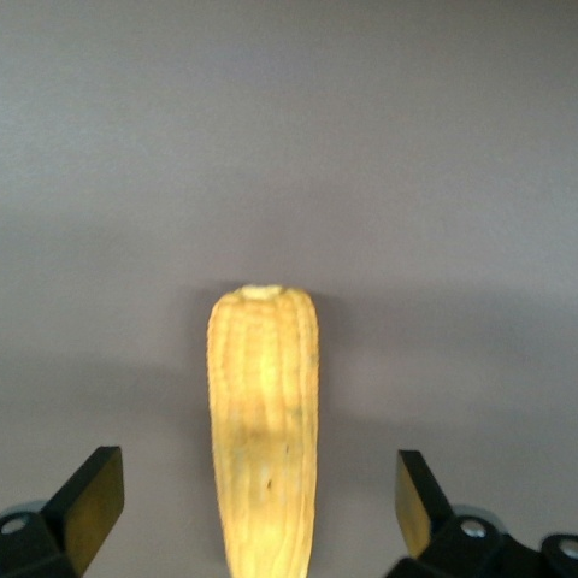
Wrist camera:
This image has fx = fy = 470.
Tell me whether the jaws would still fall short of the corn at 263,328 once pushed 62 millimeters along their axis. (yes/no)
No.
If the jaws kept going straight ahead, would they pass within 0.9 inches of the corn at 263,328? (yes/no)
No.
